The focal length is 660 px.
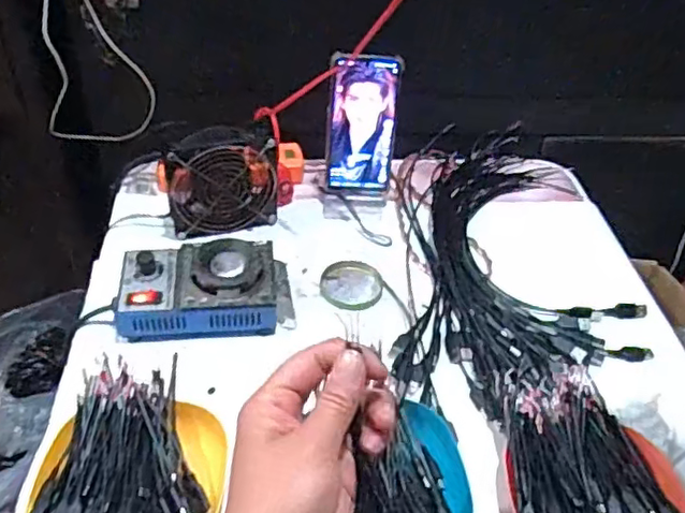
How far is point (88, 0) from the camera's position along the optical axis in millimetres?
716

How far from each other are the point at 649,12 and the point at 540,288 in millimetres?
376

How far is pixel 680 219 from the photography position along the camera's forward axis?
0.993 m

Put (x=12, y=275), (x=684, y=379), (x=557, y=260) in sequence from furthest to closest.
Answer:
(x=12, y=275)
(x=557, y=260)
(x=684, y=379)

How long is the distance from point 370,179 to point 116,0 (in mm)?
343

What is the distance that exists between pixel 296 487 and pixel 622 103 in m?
0.740

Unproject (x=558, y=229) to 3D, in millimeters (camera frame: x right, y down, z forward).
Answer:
(259, -33, 794)

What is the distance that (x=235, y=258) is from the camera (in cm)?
64.3

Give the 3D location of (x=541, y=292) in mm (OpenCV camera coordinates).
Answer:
(212, 38, 705)

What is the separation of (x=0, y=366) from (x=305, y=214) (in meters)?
0.535

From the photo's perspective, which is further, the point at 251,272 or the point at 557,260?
the point at 557,260

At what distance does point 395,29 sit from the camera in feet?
2.610

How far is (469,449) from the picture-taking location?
56.8cm

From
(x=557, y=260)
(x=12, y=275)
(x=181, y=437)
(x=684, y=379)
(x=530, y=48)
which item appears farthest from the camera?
(x=12, y=275)

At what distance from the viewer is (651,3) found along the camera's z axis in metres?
0.794

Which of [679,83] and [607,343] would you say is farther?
[679,83]

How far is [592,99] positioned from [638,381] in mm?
401

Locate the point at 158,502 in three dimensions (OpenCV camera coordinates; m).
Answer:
(-0.133, 0.178, 0.479)

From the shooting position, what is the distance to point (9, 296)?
950 mm

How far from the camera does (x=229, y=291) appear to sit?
2.062 feet

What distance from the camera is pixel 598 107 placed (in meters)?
0.863

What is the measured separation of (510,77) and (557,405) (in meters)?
0.456

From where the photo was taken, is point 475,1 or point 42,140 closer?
point 475,1
